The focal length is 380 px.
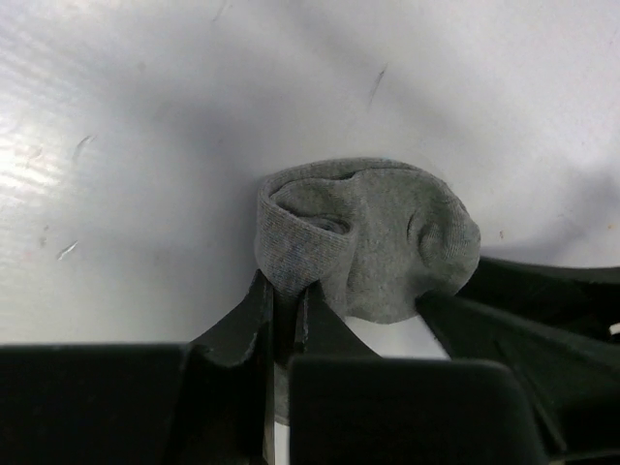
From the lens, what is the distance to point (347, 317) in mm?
202

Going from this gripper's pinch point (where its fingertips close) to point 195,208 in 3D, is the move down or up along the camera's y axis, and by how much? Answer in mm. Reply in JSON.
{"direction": "up", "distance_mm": 28}

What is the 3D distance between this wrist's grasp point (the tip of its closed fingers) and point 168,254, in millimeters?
51

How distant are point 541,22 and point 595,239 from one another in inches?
6.54

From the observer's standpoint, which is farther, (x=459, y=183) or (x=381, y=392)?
(x=459, y=183)

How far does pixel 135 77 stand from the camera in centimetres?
12.1

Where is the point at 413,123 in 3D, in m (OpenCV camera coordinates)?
(0.046, -0.049, 0.168)

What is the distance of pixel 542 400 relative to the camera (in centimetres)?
15.0

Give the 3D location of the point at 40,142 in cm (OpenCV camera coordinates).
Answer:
(-8.5, -2.9, 11.9)

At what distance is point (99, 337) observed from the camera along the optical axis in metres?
0.154

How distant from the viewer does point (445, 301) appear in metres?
0.164

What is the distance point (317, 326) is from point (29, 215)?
0.107 meters

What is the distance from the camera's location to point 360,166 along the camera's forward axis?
16.0 centimetres

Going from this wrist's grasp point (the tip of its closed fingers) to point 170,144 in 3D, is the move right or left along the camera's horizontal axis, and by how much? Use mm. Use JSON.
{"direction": "left", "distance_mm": 43}

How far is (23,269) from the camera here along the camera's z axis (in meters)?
0.133

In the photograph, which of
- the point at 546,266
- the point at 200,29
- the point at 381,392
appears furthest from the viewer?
the point at 546,266

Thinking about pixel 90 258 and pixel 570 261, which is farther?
pixel 570 261

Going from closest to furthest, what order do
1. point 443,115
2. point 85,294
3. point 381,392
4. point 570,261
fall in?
point 381,392, point 85,294, point 443,115, point 570,261

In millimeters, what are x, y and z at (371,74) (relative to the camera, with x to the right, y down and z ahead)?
(25, -64, 151)

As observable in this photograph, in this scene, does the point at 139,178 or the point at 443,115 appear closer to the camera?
the point at 139,178

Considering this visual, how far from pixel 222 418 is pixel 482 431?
33 millimetres

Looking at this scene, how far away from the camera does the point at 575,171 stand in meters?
0.224

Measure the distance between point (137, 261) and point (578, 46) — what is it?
228 millimetres

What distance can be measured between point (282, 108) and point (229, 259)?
6.5 centimetres

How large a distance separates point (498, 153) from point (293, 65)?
0.119 meters

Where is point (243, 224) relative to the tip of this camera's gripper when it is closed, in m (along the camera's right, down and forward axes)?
(-0.021, -0.022, 0.008)

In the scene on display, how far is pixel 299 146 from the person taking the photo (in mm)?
152
